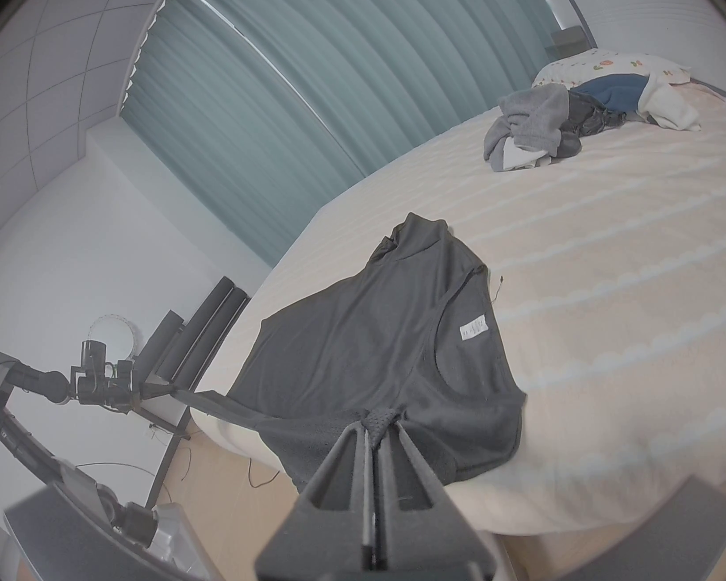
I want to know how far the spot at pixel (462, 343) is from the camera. about 0.231 m
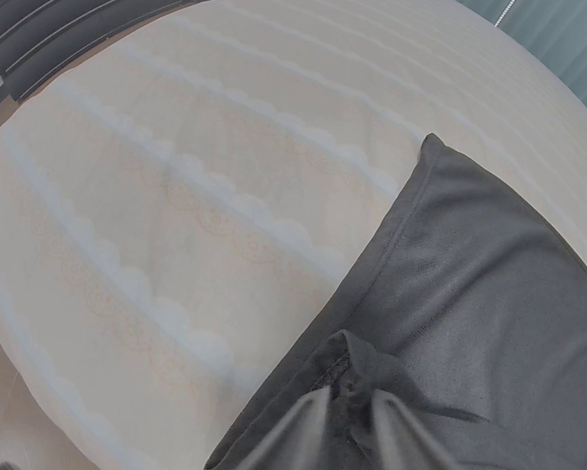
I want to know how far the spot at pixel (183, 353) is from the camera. about 0.117 m
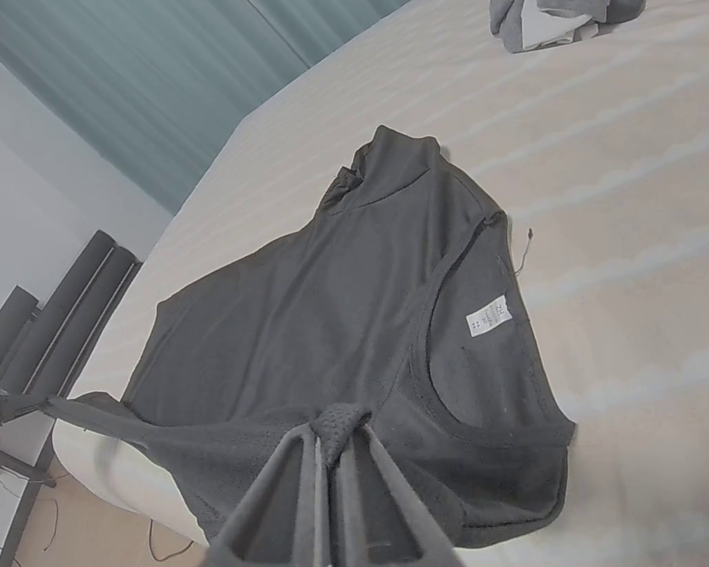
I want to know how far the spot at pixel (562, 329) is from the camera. about 0.211 m
